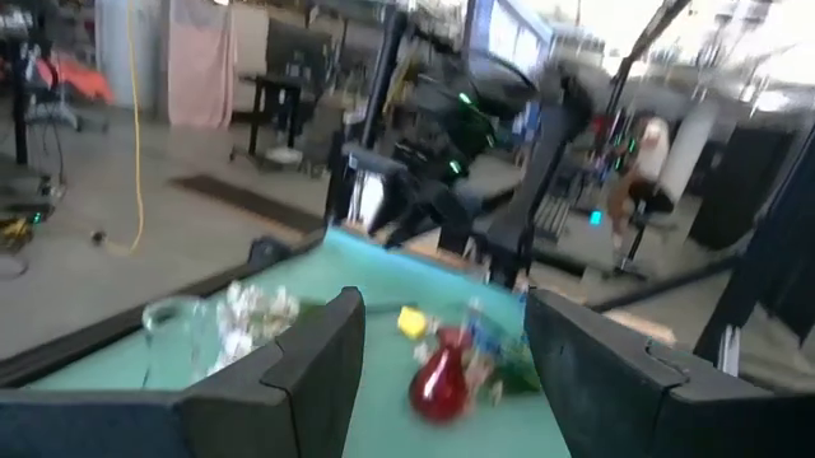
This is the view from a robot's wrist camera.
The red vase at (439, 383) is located 37.9 centimeters from the end effector's fingertips.
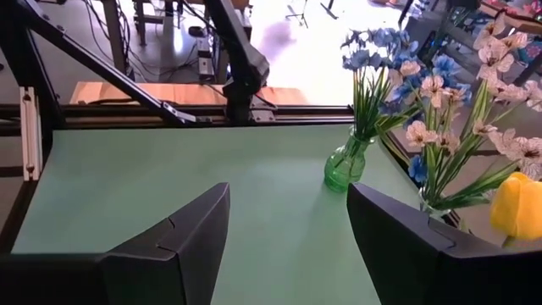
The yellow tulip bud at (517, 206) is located 17.8 centimeters from the end effector's fingertips.
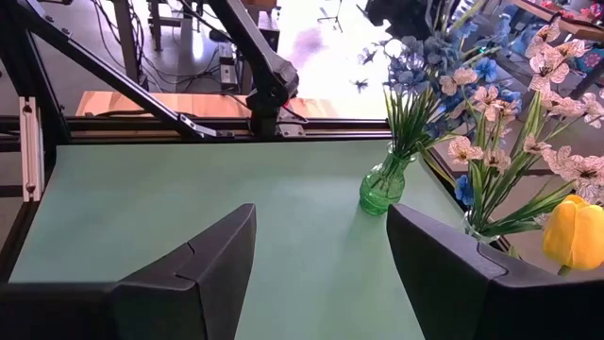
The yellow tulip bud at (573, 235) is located 17.0 centimeters from the end effector's fingertips.
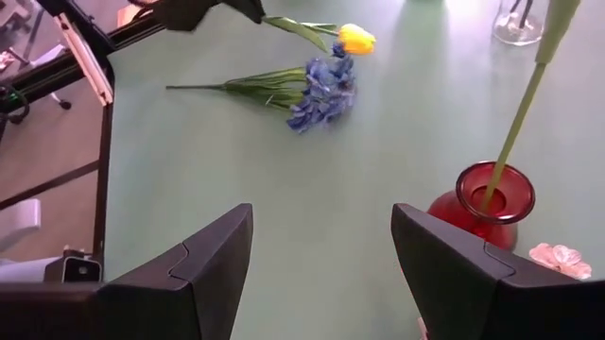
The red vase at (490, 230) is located 15.0 centimeters from the end effector's fingertips.
